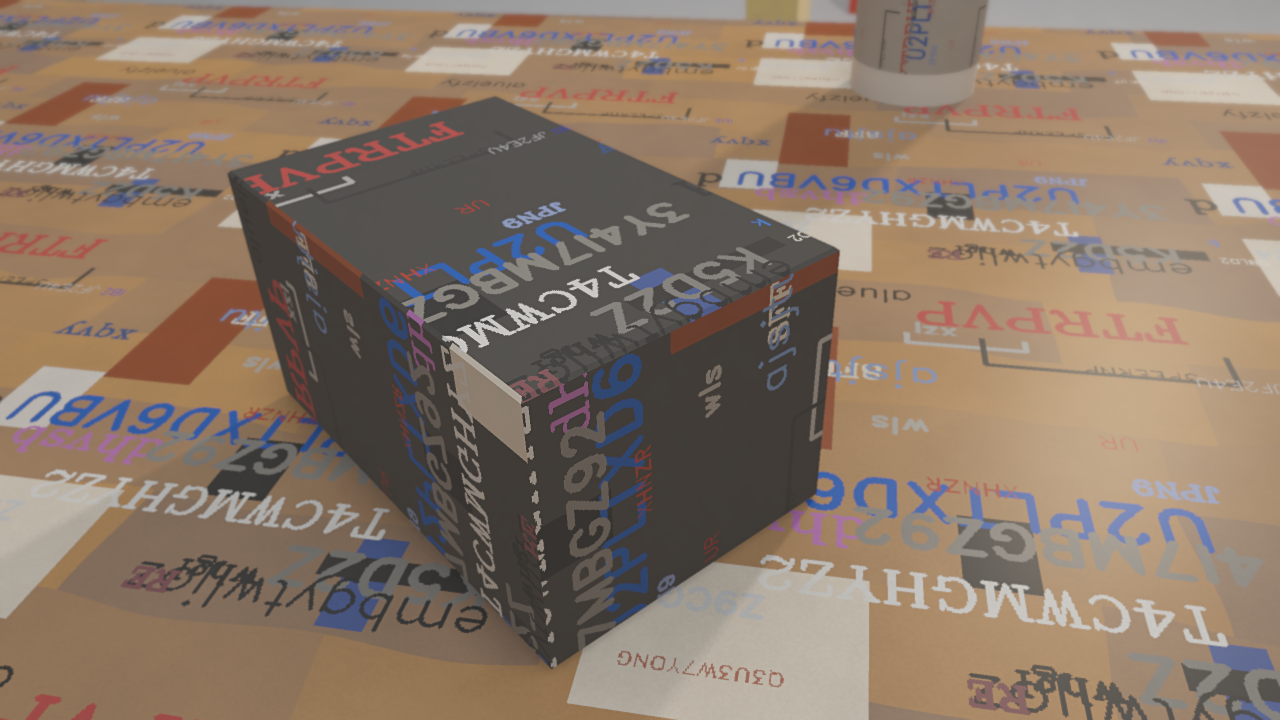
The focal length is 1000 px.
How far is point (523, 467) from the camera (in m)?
0.175
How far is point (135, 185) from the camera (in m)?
0.414
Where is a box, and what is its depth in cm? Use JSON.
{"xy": [546, 353], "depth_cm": 17.6}
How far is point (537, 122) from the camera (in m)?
0.271
